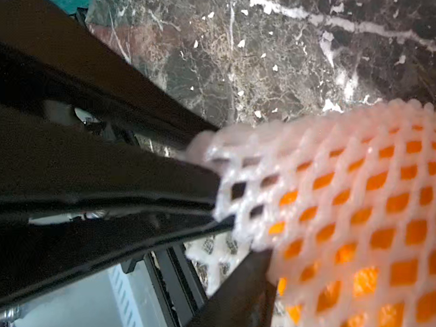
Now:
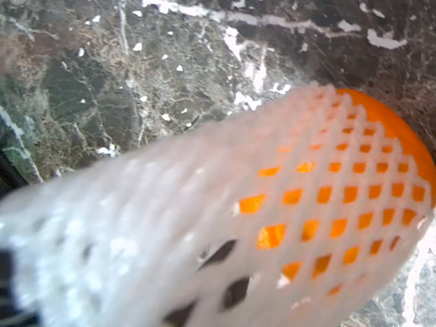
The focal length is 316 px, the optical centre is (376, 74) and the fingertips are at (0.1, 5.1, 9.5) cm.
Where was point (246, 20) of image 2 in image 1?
[344, 25]
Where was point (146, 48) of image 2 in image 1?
[249, 46]
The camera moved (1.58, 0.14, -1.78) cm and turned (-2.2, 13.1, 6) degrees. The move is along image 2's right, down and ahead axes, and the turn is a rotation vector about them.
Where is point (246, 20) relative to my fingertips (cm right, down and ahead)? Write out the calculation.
Same point in image 1: (344, 25)
Lens distortion: small
With the camera's turn undone = (344, 25) rotated by (2.2, -13.1, -6) degrees = (261, 17)
Disparity in x = 261 - 246 = 15 px
Pixels from centre = 261 - 376 = -115 px
Depth = (focal length * move right - pixels from centre * move ahead) / disparity = (316 * 1.58 - (-115) * (-1.78)) / 15 = (499.28 - 204.7) / 15 = 294.58 / 15 = 19.6 cm
Right of the camera: about -8.1 cm
Down from the camera: about -3.1 cm
From the fingertips = (right, down, depth) - fingertips = (-8.1, -3.1, 19.6) - (0.1, 5.1, 9.5) = (-8.2, -8.2, 10.1) cm
Is that point where the fingertips would close? no
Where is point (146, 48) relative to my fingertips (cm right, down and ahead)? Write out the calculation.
Same point in image 1: (249, 46)
Lens distortion: small
With the camera's turn undone = (249, 46) rotated by (2.2, -13.1, -6) degrees = (151, 49)
Disparity in x = 151 - 146 = 5 px, too small to triangulate
Estimated depth: about 22.5 cm
Right of the camera: about -16.4 cm
Down from the camera: about -1.7 cm
From the fingertips = (right, down, depth) - fingertips = (-16.4, -1.7, 22.5) - (0.1, 5.1, 9.5) = (-16.5, -6.8, 13.0) cm
Is that point where the fingertips would close? no
